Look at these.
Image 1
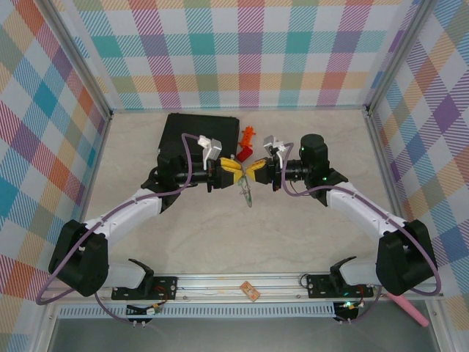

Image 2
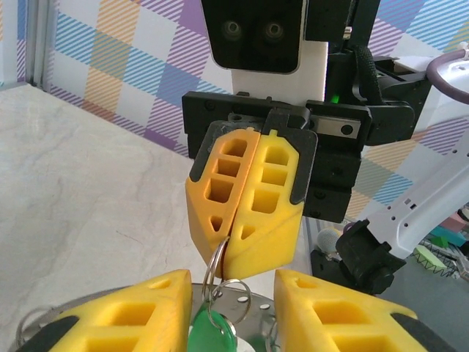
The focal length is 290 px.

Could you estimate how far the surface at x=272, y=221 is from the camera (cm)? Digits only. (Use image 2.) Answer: 10.7
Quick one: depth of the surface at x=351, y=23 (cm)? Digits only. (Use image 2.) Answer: 19.8
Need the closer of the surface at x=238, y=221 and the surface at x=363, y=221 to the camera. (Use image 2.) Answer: surface at x=238, y=221
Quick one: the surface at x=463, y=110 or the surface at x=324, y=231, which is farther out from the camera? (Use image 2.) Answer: surface at x=324, y=231
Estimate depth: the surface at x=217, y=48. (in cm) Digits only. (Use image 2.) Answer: 13.6
